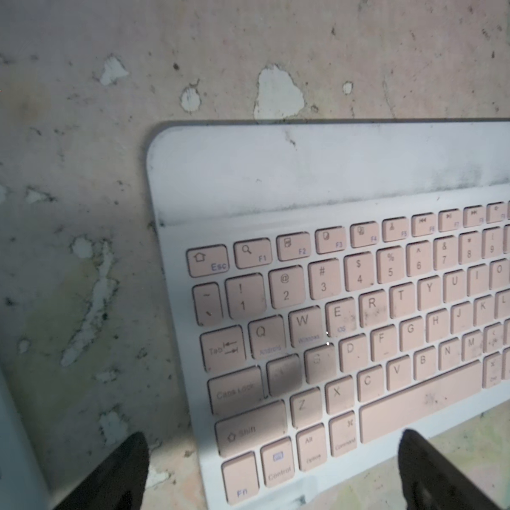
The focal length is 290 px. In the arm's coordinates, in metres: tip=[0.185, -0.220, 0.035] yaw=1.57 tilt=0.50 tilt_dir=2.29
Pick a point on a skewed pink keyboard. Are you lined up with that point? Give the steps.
Skewed pink keyboard: at (459, 280)
Spot straight below the gripper: (255, 390)
Offset right in the image ≈ 0.108 m
Offset up in the image ≈ 0.035 m
Image right, in the arm's axes = (cos(yaw), sin(yaw)) = (cos(1.57), sin(1.57)) = (0.001, 1.000)
Image up, in the arm's axes = (-sin(yaw), cos(yaw)) = (-1.000, 0.001)
Move = offset right × image right + offset up × image up = 0.108 × (0.001, 1.000) + 0.035 × (-1.000, 0.001) = (-0.035, 0.108) m
Target = tip + move = (0.185, -0.220) + (-0.035, 0.108) = (0.150, -0.112) m
Distance to move = √((-0.035)² + 0.108²) = 0.114 m
Lined up (within 0.02 m)? 0.114 ≥ 0.02, so no
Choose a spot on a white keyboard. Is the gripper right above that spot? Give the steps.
White keyboard: at (371, 253)
Spot straight below the gripper: (255, 390)
Offset right in the image ≈ 0.053 m
Offset up in the image ≈ 0.050 m
Image right, in the arm's axes = (cos(yaw), sin(yaw)) = (cos(1.57), sin(1.57)) = (0.001, 1.000)
Image up, in the arm's axes = (-sin(yaw), cos(yaw)) = (-1.000, 0.001)
Move = offset right × image right + offset up × image up = 0.053 × (0.001, 1.000) + 0.050 × (-1.000, 0.001) = (-0.050, 0.053) m
Target = tip + move = (0.185, -0.220) + (-0.050, 0.053) = (0.135, -0.167) m
Distance to move = √((-0.050)² + 0.053²) = 0.073 m
Lined up (within 0.02 m)? 0.073 ≥ 0.02, so no
